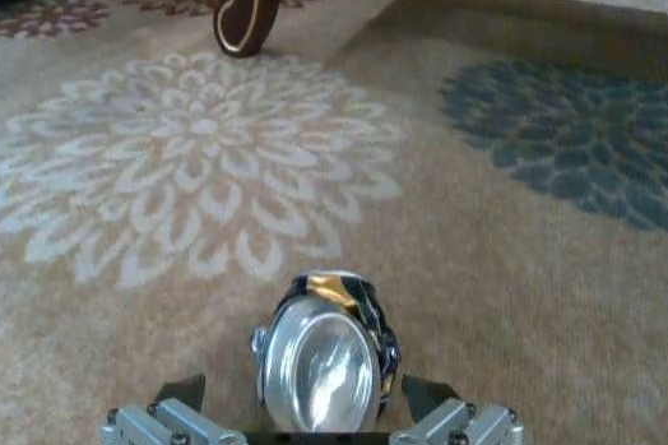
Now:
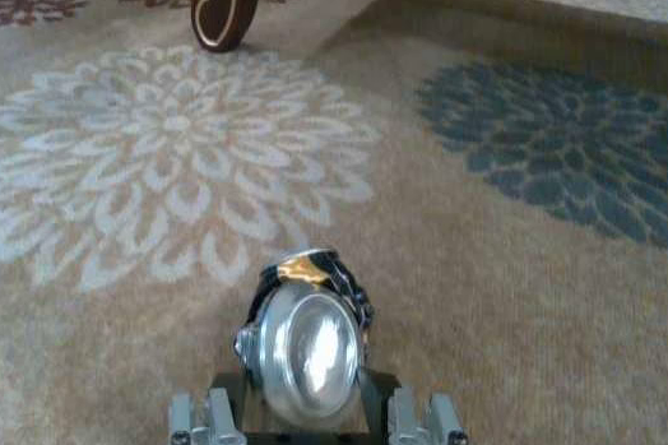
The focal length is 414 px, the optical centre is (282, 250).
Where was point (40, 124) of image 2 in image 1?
[72, 130]
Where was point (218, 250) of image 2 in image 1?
[252, 247]
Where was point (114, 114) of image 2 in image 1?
[142, 119]
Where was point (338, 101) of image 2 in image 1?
[361, 102]
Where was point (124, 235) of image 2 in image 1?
[160, 234]
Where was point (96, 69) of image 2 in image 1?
[122, 76]
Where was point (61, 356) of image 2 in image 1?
[107, 349]
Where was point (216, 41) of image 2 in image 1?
[237, 47]
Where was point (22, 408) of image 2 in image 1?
[73, 399]
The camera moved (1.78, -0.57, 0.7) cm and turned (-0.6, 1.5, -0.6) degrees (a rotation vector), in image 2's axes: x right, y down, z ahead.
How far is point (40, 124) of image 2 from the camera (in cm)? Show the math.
Same point in image 1: (72, 130)
Lens distortion: small, but non-square pixels can throw off triangulation
Depth ≈ 45.9 cm
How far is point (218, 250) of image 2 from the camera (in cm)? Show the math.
Same point in image 1: (252, 247)
Lens distortion: small
With the camera's turn undone = (252, 247) rotated by (0.6, -1.5, 0.6) degrees = (241, 242)
Shift in x = 241 − 218 = 23 px
Pixels from centre = 241 − 282 = -41 px
Depth = (focal length × move right − pixels from centre × move ahead) ÷ shift = (414 × 1.78 − (-41) × 0.7) ÷ 23 = (736.92 − (-28.7)) ÷ 23 = 765.62 ÷ 23 = 33.3 cm
